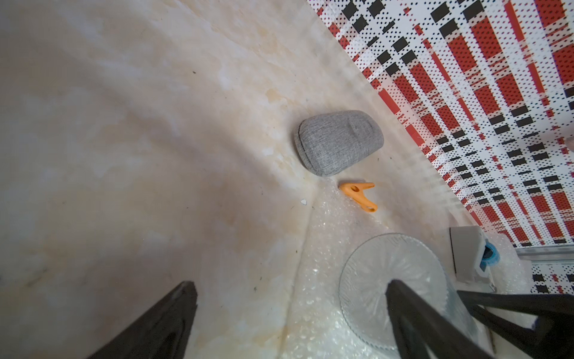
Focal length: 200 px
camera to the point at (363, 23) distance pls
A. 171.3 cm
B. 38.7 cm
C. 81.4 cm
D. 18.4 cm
B.
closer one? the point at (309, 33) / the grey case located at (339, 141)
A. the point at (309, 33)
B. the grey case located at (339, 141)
B.
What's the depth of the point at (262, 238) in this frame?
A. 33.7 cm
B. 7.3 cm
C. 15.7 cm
C.
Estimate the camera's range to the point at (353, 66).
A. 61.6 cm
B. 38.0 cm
B.
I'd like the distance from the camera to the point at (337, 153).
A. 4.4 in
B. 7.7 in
B.
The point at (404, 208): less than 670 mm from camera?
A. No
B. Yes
B.
